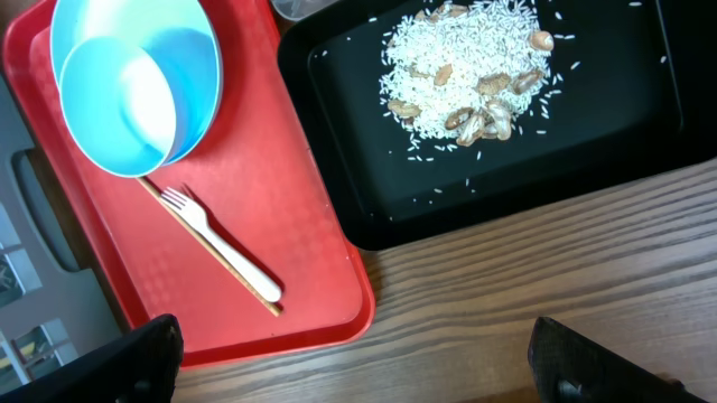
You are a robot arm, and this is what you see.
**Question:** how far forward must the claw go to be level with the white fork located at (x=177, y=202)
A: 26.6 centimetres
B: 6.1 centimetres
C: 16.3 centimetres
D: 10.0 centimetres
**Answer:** A

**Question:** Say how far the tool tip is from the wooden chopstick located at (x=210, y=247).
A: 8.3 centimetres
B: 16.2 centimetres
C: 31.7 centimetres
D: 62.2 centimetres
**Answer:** C

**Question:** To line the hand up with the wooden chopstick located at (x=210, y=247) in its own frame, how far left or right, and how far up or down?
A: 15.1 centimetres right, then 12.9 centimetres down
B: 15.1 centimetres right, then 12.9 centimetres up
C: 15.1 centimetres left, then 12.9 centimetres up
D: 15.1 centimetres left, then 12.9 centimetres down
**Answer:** D

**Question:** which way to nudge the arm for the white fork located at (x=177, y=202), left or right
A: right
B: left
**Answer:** B

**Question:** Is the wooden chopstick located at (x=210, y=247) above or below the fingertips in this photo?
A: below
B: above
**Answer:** B

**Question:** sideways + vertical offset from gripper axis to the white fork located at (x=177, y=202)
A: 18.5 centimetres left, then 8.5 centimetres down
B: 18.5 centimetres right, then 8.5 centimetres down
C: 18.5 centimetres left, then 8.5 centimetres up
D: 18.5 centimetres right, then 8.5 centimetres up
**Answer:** A

